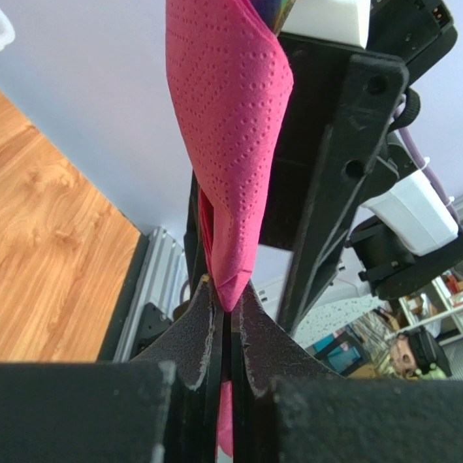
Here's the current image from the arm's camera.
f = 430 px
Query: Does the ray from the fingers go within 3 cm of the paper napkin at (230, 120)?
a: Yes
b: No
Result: b
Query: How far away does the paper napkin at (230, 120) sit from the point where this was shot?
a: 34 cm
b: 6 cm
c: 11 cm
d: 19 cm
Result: c
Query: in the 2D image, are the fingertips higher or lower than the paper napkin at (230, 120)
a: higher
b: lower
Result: b
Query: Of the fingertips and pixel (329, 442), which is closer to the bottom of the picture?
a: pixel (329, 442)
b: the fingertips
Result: a
